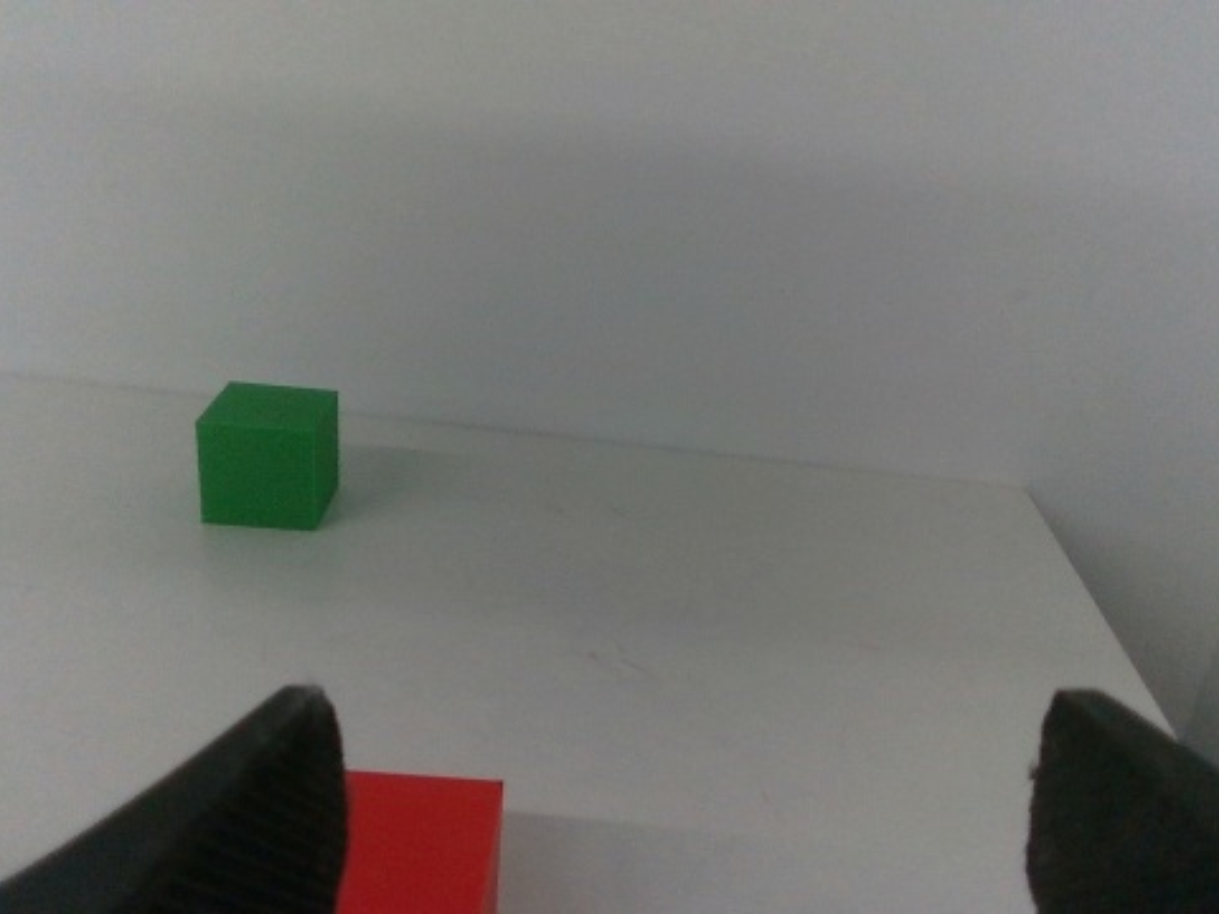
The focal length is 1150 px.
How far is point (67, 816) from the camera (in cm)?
34.6
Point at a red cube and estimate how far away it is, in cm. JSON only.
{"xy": [425, 841], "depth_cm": 28.6}
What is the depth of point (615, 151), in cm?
60.4
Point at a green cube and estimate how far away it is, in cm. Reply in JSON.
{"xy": [270, 455], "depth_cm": 51.8}
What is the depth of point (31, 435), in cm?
55.5
